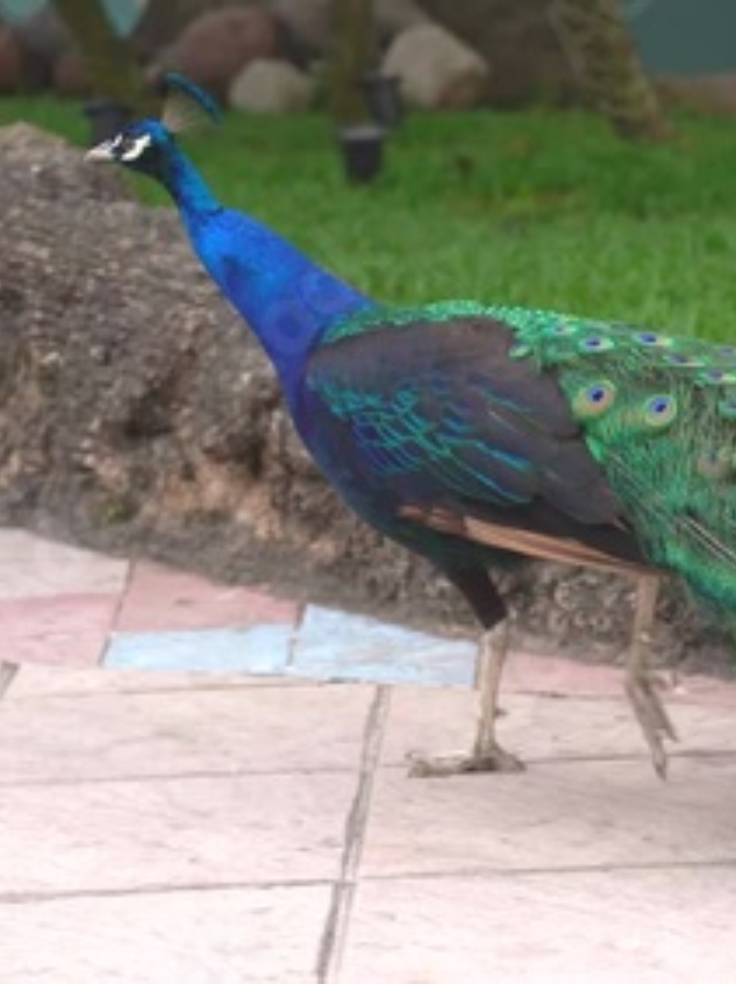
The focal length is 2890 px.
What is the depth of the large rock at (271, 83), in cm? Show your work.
Opposite edges: (229, 86), (315, 86)
True size ≈ 39.3 cm
Size in pixels = 315 - 229 = 86 px
Distance = focal length × true size / size in pixels = 2890 × 39.3 / 86 = 1320.7 cm
